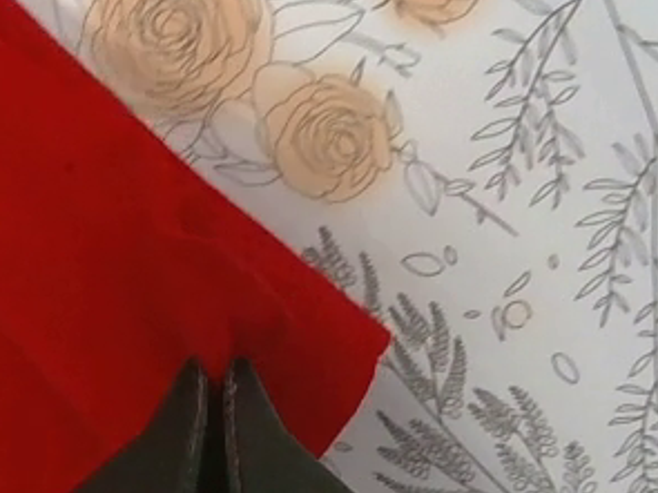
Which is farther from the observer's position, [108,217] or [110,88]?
[110,88]

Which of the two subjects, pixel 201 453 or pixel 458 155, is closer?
pixel 201 453

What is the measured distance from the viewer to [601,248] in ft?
0.657

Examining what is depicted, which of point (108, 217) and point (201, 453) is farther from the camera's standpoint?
point (108, 217)

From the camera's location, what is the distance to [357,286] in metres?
0.196

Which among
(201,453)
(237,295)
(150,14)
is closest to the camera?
(201,453)

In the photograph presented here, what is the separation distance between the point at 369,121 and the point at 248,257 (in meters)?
0.044

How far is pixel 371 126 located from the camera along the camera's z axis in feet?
0.635

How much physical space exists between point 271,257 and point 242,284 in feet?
0.071

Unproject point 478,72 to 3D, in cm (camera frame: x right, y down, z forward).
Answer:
(3.2, -3.7, 19.5)

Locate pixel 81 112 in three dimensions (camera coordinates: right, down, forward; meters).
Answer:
(-0.049, -0.027, 0.170)

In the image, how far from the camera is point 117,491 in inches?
3.40

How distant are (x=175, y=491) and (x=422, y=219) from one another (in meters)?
0.119

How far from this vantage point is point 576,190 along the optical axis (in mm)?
199

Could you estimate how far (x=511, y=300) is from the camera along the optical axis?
19.9 centimetres

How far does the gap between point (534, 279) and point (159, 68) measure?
0.310 ft

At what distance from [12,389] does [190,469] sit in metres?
0.098

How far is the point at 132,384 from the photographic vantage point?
169 mm

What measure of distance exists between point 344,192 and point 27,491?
94 millimetres

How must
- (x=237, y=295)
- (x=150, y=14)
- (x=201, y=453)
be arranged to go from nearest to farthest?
(x=201, y=453) < (x=237, y=295) < (x=150, y=14)

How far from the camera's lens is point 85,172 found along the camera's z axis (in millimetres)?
168

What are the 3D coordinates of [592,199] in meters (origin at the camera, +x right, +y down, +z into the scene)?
(0.057, -0.010, 0.199)

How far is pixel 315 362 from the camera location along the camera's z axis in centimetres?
17.4
